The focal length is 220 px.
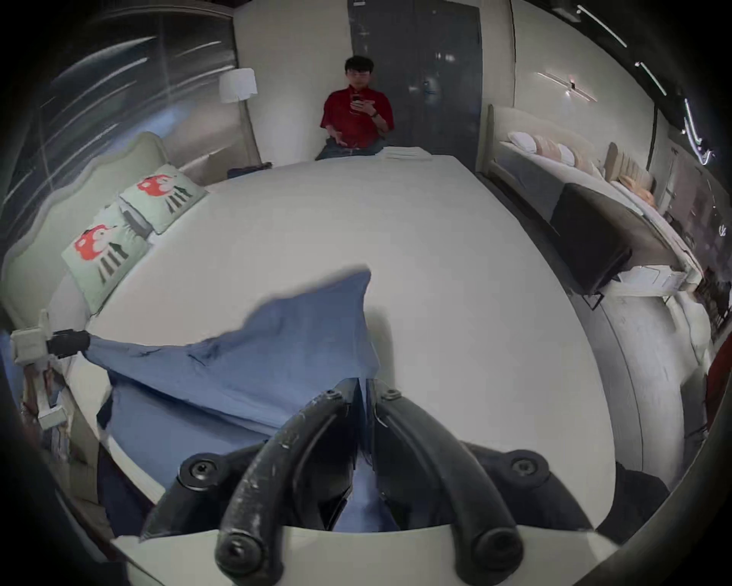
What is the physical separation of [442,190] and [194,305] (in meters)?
0.778

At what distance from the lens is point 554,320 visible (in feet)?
0.975

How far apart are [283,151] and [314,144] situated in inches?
16.14

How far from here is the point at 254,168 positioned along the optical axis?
1379 millimetres

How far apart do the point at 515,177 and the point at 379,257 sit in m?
2.111

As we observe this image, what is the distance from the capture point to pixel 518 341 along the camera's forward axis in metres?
0.285

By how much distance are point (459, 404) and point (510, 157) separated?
8.009ft

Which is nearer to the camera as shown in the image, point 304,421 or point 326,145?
point 304,421

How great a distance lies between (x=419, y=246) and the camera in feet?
1.466

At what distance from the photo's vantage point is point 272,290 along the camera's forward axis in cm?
39.0

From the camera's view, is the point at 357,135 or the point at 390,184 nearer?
the point at 390,184

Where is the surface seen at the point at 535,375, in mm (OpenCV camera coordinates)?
(254, 122, 245)

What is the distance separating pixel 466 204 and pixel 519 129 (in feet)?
7.817

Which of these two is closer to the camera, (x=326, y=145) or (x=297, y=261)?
(x=297, y=261)

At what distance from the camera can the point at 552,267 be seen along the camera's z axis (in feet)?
3.533

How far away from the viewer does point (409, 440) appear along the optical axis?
61 mm

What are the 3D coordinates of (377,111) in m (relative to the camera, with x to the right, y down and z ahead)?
(0.084, -1.271, 1.169)

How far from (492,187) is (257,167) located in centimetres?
233.3

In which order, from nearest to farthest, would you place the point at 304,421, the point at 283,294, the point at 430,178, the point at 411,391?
the point at 304,421
the point at 411,391
the point at 283,294
the point at 430,178

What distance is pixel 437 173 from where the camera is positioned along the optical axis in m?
0.764

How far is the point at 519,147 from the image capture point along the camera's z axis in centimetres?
155.2

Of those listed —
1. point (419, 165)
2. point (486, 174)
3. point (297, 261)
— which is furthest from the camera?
point (486, 174)

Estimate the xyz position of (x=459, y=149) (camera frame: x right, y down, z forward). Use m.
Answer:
(1.171, -1.794, 2.155)
